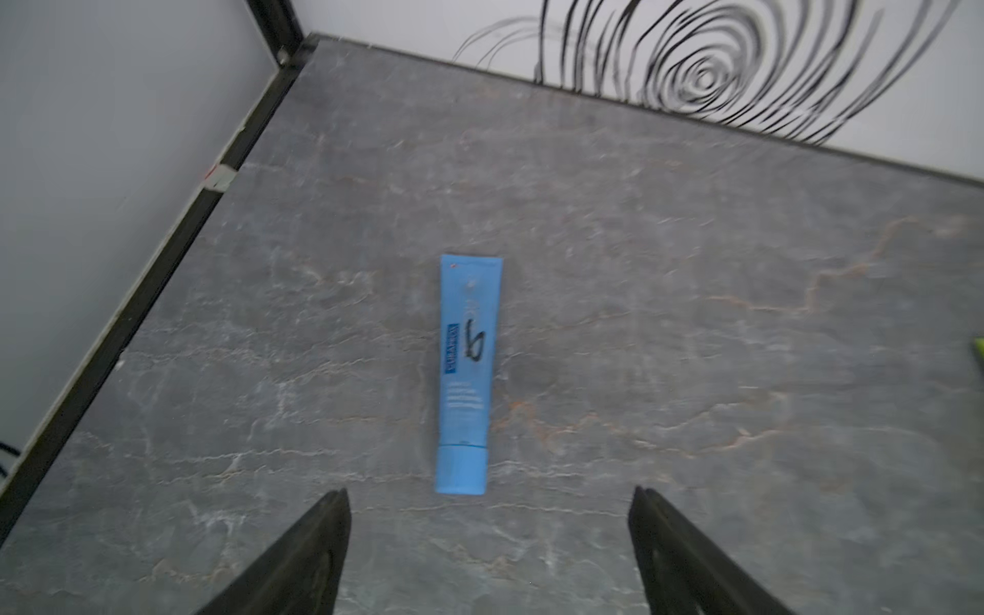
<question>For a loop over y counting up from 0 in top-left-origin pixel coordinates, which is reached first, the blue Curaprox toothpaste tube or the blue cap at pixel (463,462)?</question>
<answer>the blue Curaprox toothpaste tube</answer>
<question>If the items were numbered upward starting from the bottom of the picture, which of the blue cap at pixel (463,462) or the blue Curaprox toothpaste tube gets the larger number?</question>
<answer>the blue Curaprox toothpaste tube</answer>
